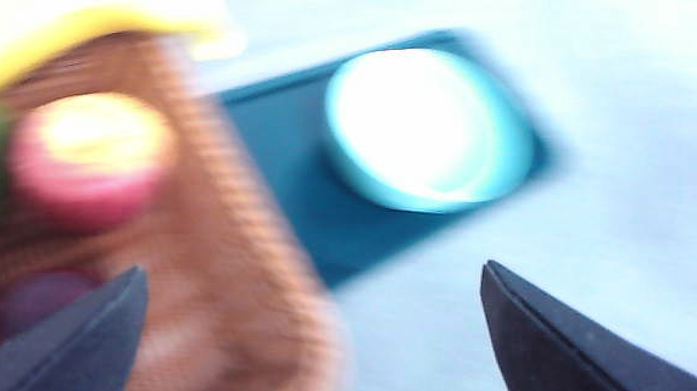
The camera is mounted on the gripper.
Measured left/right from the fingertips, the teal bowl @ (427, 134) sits 7.9 cm right.
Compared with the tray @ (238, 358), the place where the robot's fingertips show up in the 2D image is higher.
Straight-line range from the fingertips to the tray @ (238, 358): 19.1 cm.
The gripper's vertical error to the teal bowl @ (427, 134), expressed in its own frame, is 6.2 cm down.
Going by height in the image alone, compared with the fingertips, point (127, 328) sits lower.
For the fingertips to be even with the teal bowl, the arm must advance 27.5 cm.
